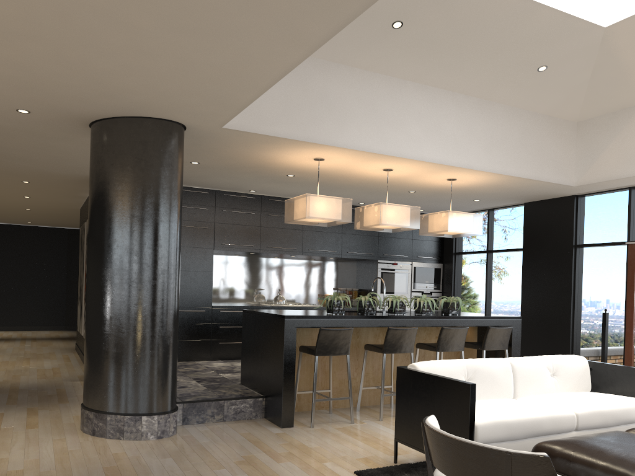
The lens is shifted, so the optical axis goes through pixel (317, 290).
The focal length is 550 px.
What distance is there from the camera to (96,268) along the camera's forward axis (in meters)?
4.74

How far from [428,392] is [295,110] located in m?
2.93

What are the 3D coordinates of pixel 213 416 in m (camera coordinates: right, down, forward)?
(-1.01, 1.22, 5.30)

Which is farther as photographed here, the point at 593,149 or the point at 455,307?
the point at 593,149

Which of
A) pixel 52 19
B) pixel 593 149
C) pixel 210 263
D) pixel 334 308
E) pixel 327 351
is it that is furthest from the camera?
pixel 210 263

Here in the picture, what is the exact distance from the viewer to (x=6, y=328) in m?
14.0

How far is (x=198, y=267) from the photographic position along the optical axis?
7.91 m

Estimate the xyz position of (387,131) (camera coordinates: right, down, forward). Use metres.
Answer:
(0.73, -1.65, 5.67)

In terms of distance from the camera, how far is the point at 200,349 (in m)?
7.95

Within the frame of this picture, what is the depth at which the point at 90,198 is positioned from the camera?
483 cm

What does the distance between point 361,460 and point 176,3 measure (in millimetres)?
3327

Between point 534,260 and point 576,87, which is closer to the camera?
point 576,87

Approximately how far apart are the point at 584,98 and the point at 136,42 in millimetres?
5397

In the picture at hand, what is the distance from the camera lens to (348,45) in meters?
5.15

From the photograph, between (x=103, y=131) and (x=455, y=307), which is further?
(x=455, y=307)

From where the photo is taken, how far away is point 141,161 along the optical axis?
463cm

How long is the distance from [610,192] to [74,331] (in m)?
12.8

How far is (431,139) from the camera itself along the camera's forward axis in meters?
5.93

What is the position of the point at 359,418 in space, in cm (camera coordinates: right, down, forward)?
(43, 133, 565)

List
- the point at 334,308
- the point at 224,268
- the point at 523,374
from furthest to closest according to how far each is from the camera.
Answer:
the point at 224,268 > the point at 334,308 > the point at 523,374

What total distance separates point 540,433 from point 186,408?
311 centimetres

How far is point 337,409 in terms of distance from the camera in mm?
6026

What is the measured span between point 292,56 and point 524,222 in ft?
19.8
